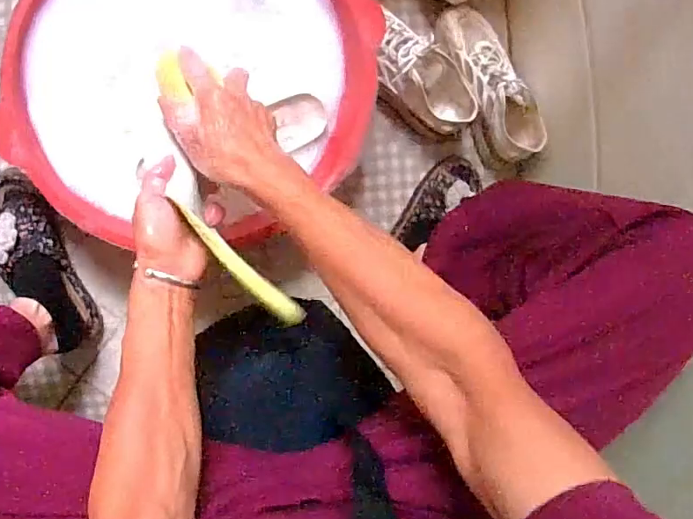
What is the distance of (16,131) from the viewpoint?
483mm

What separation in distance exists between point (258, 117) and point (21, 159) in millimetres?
274

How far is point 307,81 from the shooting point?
593 millimetres

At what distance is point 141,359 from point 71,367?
1.347 ft

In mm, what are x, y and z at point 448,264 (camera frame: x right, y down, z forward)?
(111, 5, 580)

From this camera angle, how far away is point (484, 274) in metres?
0.54

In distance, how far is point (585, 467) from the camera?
0.812 feet

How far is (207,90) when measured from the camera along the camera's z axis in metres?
0.41

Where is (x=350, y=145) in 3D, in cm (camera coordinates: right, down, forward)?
(0.6, -12.5, 58.5)

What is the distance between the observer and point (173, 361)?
1.244 ft

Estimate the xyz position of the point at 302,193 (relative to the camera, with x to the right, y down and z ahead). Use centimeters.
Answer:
(-3.1, -4.7, 38.3)

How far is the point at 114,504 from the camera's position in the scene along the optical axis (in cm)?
30.6

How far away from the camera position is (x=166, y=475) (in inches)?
13.10

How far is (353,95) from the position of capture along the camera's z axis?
0.58m
